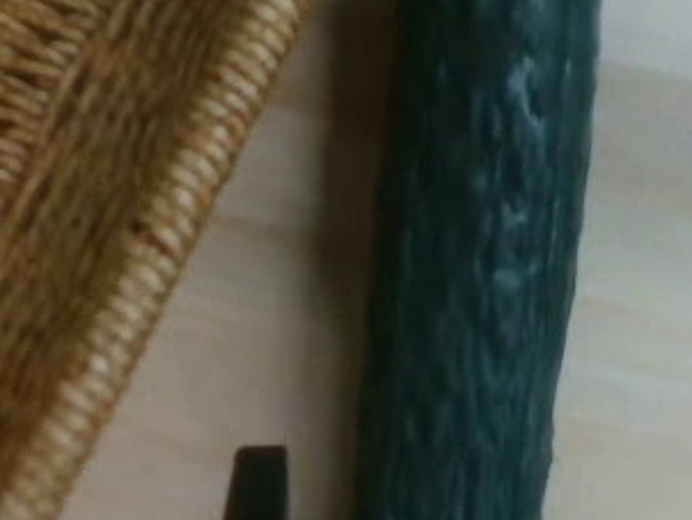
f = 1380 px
camera to the point at <42, 230> distance pls
=> 26.2 cm or so.
Determine the distance from the point at <271, 397> to the point at <115, 420>.
=> Straight line: 3.0 cm.
which one closer to camera, the point at <115, 420> or the point at <5, 459>?
=> The point at <5, 459> sits closer.
